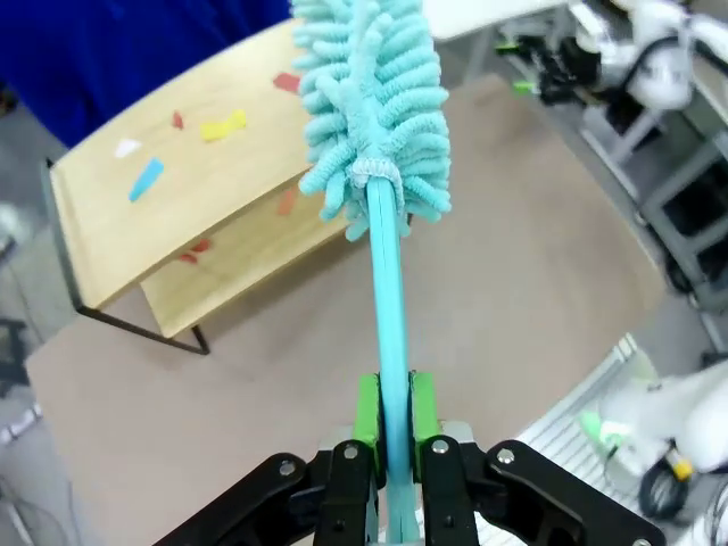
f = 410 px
> Distance, the fluffy teal duster near (371,102) to the spot at (612,389)? (in centimeters) Reply in plain English.
roughly 88.6 cm
> which is deeper the fluffy teal duster near (371,102) or the spot at (259,387)
Reply in plain English.
The spot at (259,387) lies farther out.
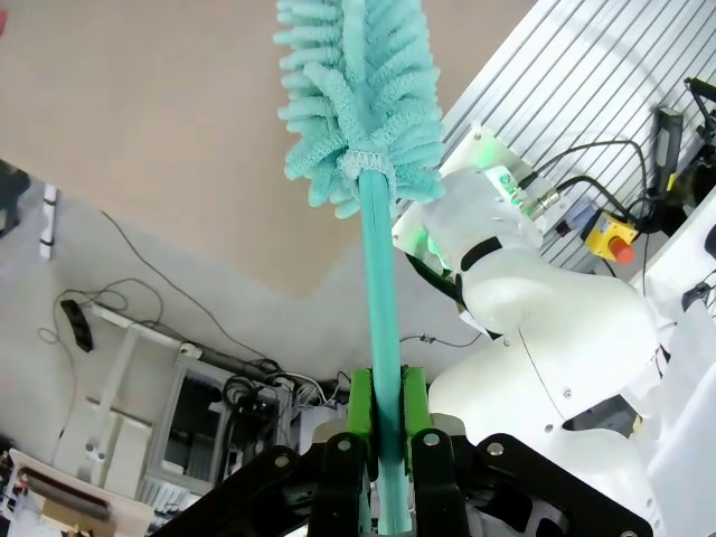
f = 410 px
> Distance, the duster handle near (380,291) to the spot at (284,330)? (in centimeters) Reply in plain English.
roughly 173.0 cm
> which is deeper the spot at (46,430) or the duster handle near (380,291)
Reply in plain English.
The spot at (46,430) lies farther out.
